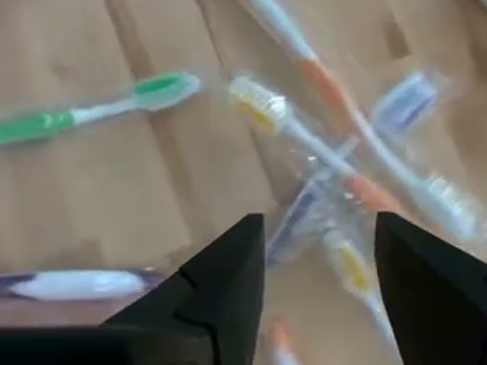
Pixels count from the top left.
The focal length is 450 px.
(1) Tell me how much farther the gripper must advance to line up with the green-bristled toothbrush near (159, 92). Use inches.
Solution: 4.3
(2) What translation, sideways and vertical only, points the jaws at the green-bristled toothbrush near (159, 92)? Use inches.
Solution: left 2.7; up 0.5
